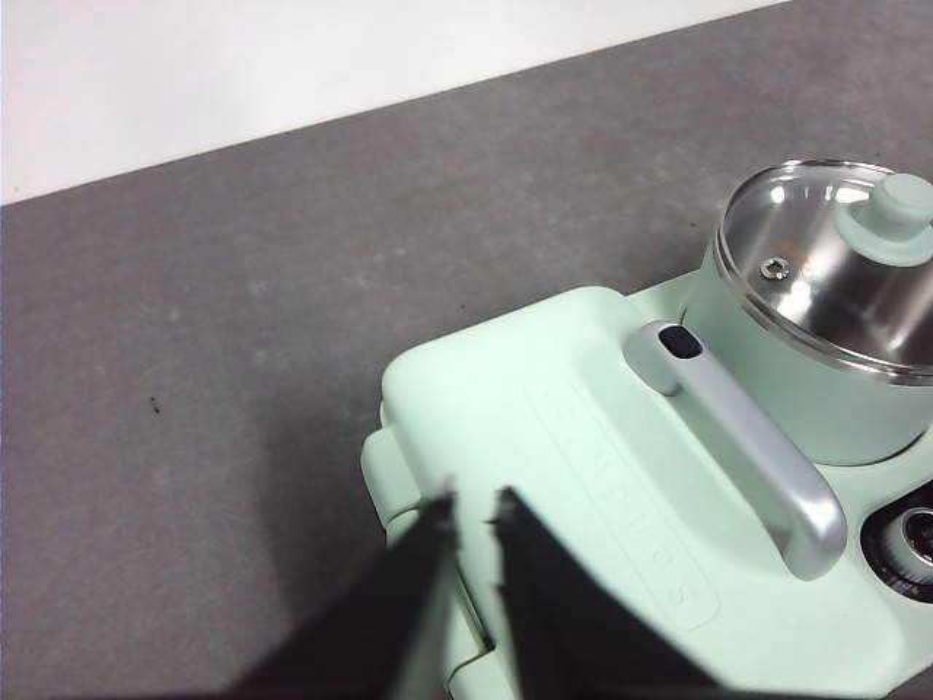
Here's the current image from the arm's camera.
1. Where is the lid at (824, 241) left-right relative to the gripper fingers, and how far in m? Format: JSON Positive means right.
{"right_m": 0.189}
2. Report the depth value at the lid at (824, 241). (in m) Format: JSON
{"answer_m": 0.365}
